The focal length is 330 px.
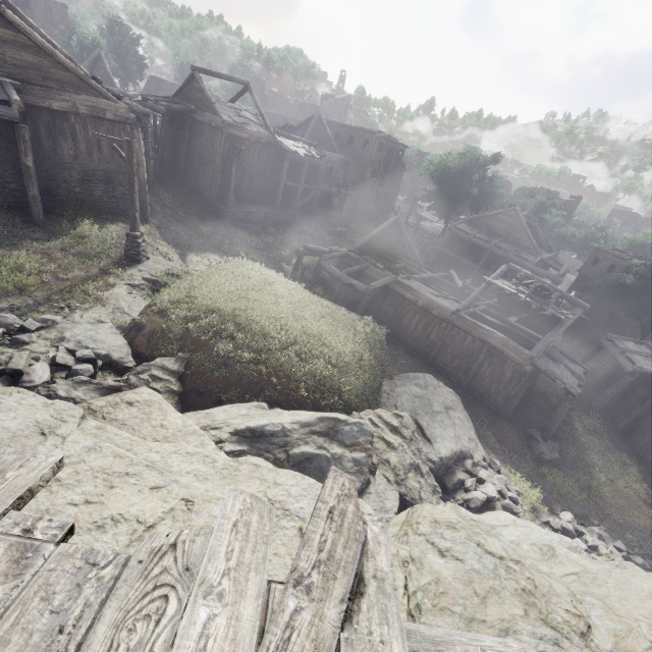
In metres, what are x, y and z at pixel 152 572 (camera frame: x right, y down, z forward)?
(-1.20, 1.70, 2.25)

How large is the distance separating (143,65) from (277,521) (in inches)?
3397

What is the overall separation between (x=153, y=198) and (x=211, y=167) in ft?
21.3

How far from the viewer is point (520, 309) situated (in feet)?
79.5

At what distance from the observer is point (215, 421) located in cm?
895

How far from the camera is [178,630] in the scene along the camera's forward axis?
6.44 ft

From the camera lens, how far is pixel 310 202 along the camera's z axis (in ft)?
118

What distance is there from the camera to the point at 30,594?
2.01 meters

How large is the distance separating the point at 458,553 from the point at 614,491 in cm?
1510

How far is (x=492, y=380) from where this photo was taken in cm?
1811

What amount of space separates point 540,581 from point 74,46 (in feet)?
215

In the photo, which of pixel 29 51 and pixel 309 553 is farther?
pixel 29 51

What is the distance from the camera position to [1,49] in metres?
13.2

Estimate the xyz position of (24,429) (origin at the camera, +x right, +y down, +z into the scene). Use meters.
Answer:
(-6.14, 2.11, 6.65)

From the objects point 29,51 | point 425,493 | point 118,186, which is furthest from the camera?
point 118,186

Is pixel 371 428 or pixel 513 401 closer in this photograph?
pixel 371 428

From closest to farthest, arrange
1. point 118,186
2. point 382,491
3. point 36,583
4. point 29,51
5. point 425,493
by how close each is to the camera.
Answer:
point 36,583
point 382,491
point 425,493
point 29,51
point 118,186

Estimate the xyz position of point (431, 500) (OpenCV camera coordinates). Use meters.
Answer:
(3.33, 5.52, 10.30)

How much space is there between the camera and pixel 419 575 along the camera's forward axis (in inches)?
239

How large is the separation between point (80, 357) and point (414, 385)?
1339cm

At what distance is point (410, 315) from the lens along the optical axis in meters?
21.1

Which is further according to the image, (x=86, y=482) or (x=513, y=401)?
(x=513, y=401)

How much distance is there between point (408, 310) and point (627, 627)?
16.3 meters
